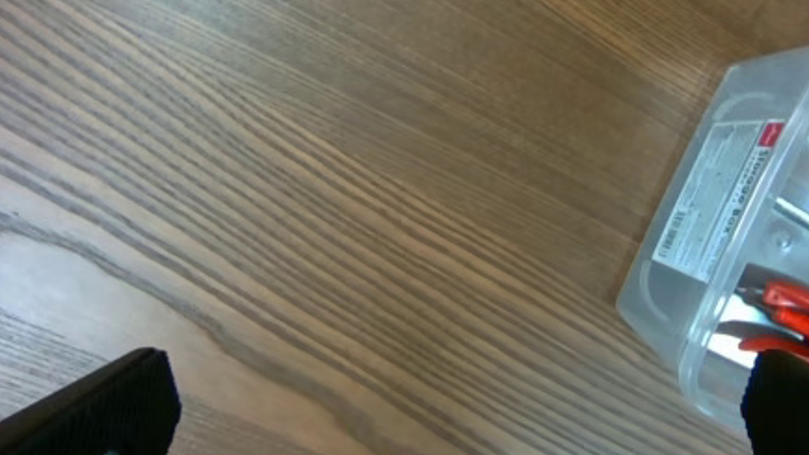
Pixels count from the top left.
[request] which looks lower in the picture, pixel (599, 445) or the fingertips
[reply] Pixel (599, 445).
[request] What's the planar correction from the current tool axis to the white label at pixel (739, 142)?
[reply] Right by 5.2 inches; down by 1.8 inches.
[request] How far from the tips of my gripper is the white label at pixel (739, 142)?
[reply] 9.4 inches.
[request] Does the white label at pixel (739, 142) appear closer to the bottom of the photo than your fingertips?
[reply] No.
